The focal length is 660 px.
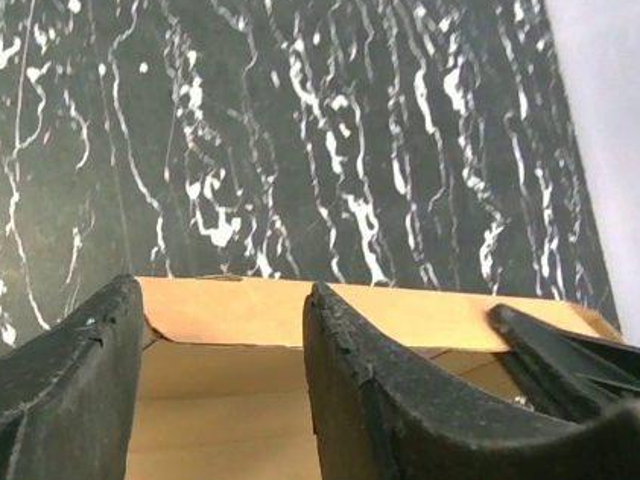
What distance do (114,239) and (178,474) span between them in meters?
0.121

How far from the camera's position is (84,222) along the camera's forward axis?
1.023ft

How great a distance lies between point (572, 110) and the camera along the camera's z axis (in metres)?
0.774

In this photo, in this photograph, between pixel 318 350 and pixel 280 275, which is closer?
pixel 318 350

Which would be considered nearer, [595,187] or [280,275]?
[280,275]

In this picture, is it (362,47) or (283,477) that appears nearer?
(283,477)

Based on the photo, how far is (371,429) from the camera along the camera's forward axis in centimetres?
8.1

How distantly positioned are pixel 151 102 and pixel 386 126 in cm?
21.4

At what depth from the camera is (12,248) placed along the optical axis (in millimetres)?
284

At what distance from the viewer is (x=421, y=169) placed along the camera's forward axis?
0.534 m

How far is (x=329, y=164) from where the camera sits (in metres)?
0.453

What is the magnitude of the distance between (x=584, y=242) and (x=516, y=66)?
0.201 meters

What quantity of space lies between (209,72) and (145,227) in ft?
0.359

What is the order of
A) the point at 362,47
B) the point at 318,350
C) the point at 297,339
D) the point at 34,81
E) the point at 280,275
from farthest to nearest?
the point at 362,47 → the point at 280,275 → the point at 34,81 → the point at 297,339 → the point at 318,350

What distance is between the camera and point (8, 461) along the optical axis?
0.192 ft

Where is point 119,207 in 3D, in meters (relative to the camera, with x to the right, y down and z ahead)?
(-0.104, -0.017, 0.328)

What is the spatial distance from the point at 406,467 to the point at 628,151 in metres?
0.790

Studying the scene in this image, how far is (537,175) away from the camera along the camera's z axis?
2.240 feet

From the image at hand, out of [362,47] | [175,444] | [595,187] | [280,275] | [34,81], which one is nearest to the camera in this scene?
[34,81]

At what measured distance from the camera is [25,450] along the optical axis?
6.3cm

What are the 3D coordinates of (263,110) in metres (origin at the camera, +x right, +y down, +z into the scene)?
(-0.037, -0.083, 0.416)

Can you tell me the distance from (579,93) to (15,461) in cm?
81.9

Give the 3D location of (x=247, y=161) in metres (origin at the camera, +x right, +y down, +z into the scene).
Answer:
(-0.046, -0.048, 0.398)
